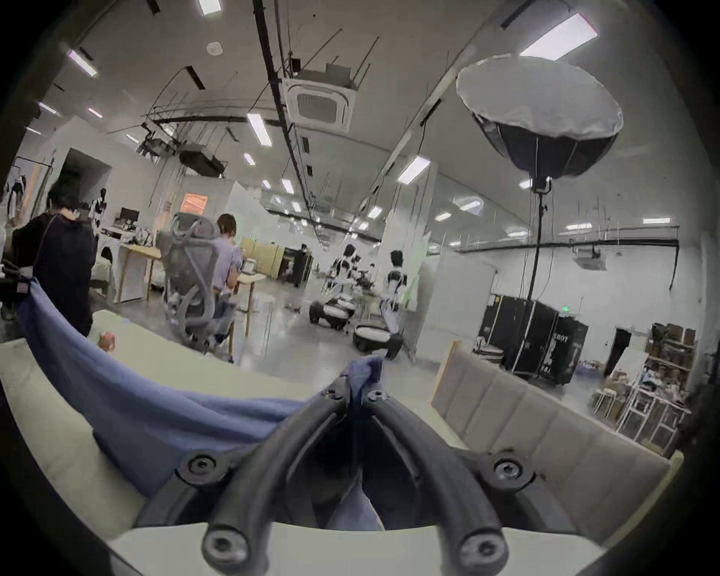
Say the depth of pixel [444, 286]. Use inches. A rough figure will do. 113 in.
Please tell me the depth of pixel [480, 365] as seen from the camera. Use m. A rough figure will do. 0.69 m.
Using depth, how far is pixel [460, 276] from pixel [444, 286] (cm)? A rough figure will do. 29 cm.
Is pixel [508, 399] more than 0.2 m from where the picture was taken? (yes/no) Yes.
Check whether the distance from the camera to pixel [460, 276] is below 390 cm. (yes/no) Yes.
